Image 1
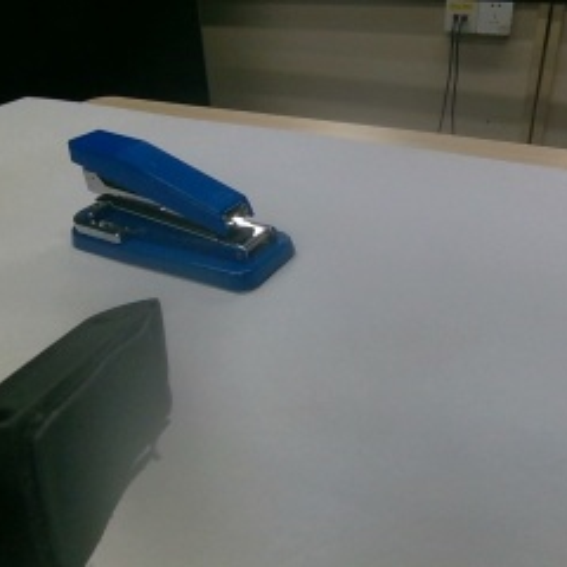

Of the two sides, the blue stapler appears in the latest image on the left.
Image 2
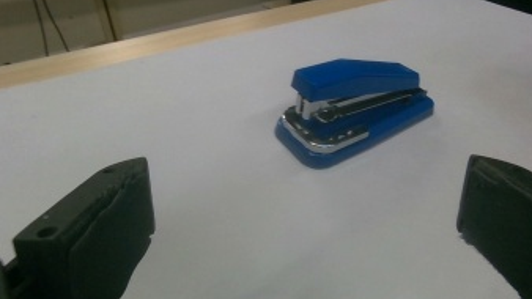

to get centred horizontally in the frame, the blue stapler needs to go left.
